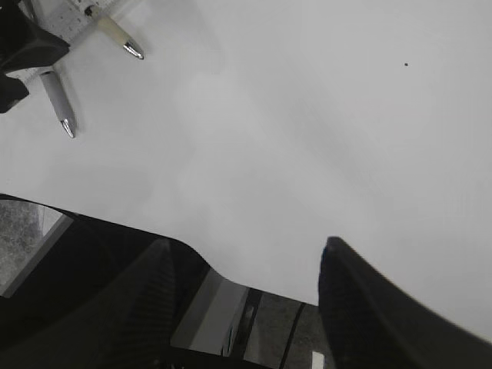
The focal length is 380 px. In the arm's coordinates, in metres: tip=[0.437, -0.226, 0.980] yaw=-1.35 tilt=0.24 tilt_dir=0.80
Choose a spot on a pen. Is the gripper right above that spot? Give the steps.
Pen: at (50, 78)
Where the gripper would land: (271, 149)
Gap right in the picture ≈ -0.180 m
Gap up in the picture ≈ 0.055 m
Picture right, in the arm's axes = (cos(yaw), sin(yaw)) = (cos(-1.35), sin(-1.35)) = (0.219, -0.976)
Picture up, in the arm's axes = (-sin(yaw), cos(yaw)) = (0.976, 0.219)
Move = gap right · picture right + gap up · picture up = -0.180 · (0.219, -0.976) + 0.055 · (0.976, 0.219) = (0.014, 0.188) m
Target = tip + move = (0.437, -0.226) + (0.014, 0.188) = (0.451, -0.038) m
Length of the move = √(0.014² + 0.188²) = 0.189 m
Lined up (within 0.02 m)? 0.189 ≥ 0.02, so no
